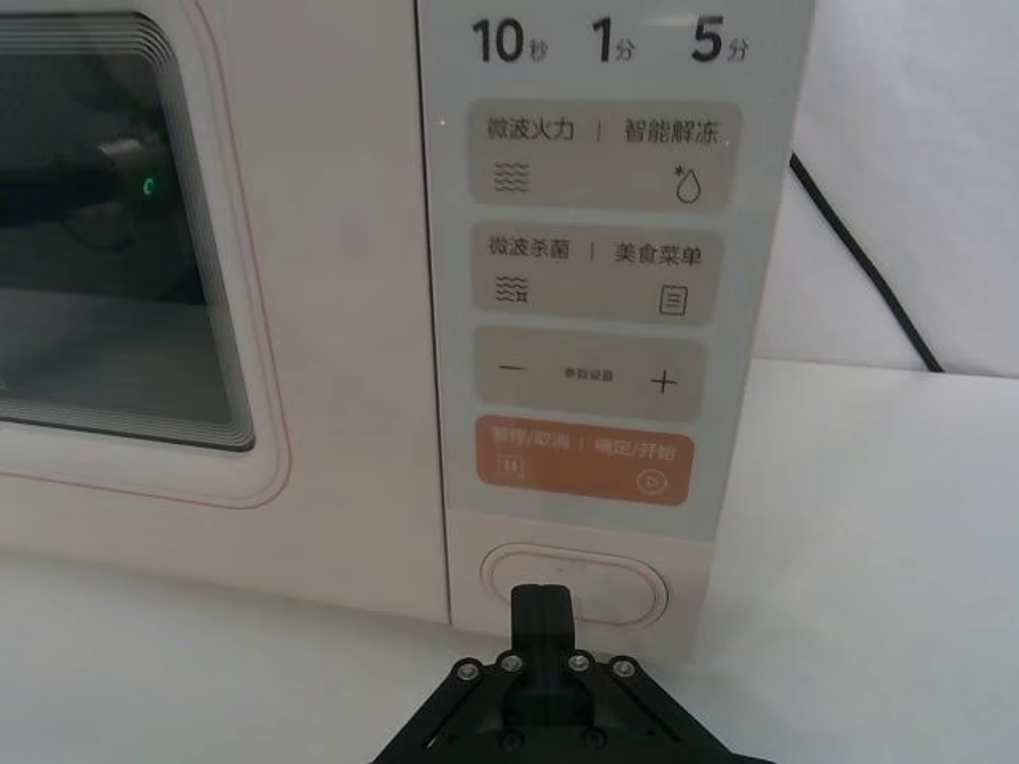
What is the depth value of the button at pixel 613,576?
18.8 centimetres
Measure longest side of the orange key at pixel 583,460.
5.9 centimetres
